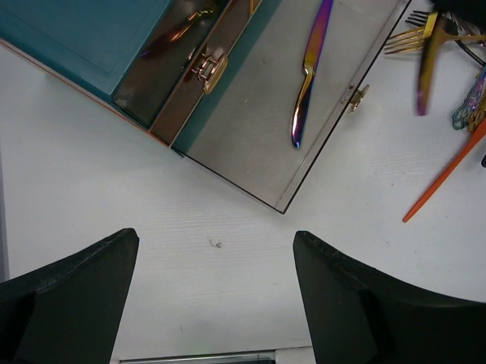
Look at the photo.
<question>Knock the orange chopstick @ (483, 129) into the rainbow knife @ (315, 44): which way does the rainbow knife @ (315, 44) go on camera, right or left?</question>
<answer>left</answer>
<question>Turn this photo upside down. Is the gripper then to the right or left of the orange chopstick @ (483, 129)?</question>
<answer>right</answer>
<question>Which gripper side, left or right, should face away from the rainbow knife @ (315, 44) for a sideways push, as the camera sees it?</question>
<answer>left</answer>
